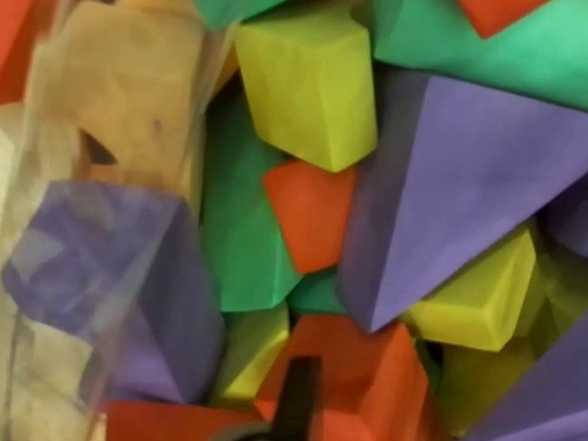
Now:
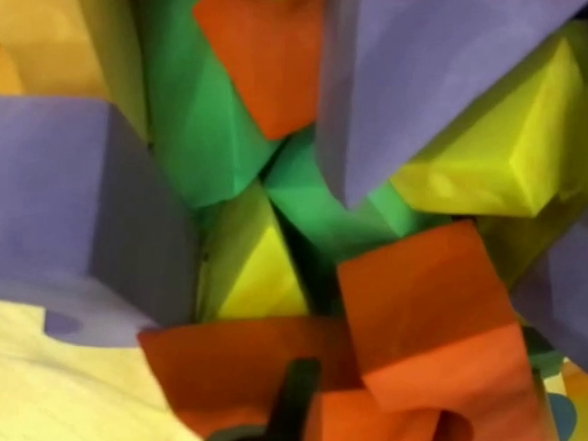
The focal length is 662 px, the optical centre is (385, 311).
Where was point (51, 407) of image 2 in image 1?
out of view
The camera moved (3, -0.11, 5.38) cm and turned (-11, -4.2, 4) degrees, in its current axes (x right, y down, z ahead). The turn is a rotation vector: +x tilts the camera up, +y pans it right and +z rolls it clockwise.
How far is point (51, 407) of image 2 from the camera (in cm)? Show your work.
Same point in image 1: out of view, so can't triangulate
Depth ≈ 31.0 cm
